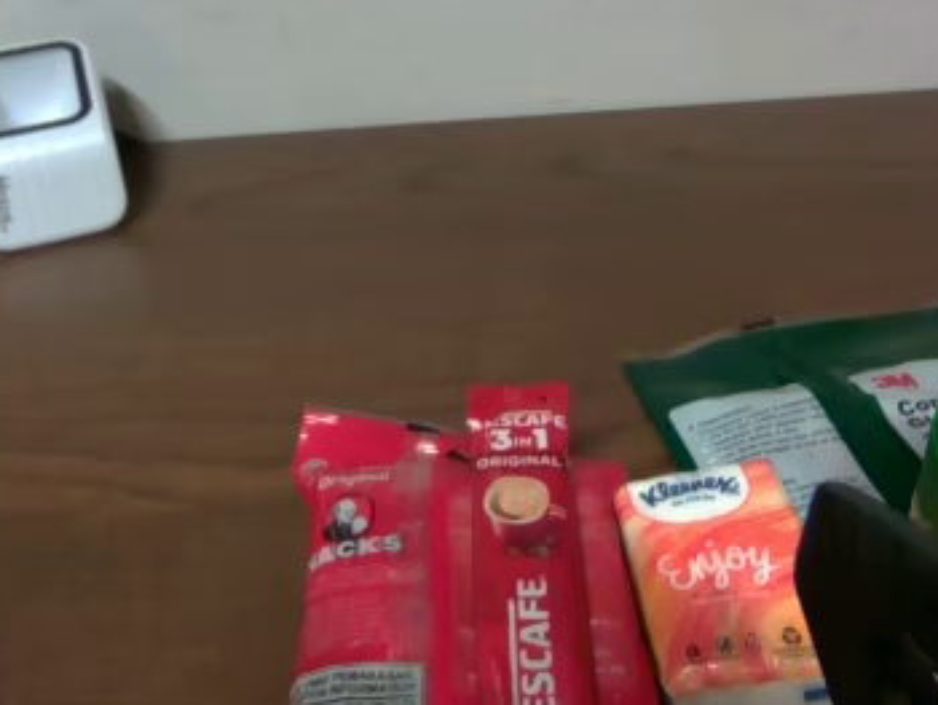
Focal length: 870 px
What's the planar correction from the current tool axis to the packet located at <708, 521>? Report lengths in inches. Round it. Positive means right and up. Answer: [4, -4]
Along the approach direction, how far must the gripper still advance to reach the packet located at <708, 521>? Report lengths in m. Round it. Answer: 0.13
